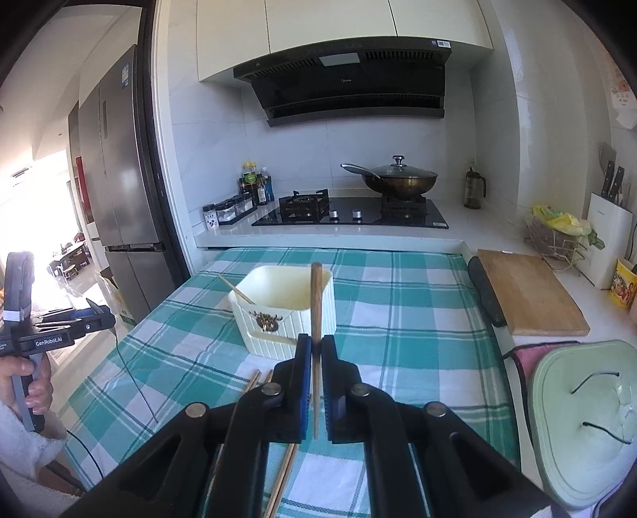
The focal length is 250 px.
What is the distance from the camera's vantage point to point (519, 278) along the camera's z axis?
40.8cm

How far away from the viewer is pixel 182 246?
0.926 meters

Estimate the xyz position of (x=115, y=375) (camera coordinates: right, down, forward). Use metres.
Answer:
(-0.452, 0.226, 0.381)

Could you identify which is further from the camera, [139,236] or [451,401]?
[139,236]

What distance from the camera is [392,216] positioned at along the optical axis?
87.5 cm

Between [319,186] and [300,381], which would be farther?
[319,186]

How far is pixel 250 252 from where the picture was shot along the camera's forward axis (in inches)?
33.88

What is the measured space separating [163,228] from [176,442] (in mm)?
1082

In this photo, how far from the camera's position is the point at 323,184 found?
1.284 m

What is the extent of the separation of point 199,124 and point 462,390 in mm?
1285

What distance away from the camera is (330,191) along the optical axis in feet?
4.221

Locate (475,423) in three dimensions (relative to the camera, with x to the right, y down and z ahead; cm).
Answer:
(23.5, 21.6, 25.0)

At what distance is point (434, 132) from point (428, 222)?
58.8cm

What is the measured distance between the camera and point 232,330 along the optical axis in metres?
0.508

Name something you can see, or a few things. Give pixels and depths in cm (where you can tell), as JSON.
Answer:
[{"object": "floral decal", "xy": [267, 322], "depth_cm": 37.5}, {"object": "single light wooden chopstick", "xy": [317, 310]}]

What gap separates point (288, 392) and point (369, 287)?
542 mm

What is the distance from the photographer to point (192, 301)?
2.057ft

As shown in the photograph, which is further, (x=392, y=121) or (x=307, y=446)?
(x=392, y=121)
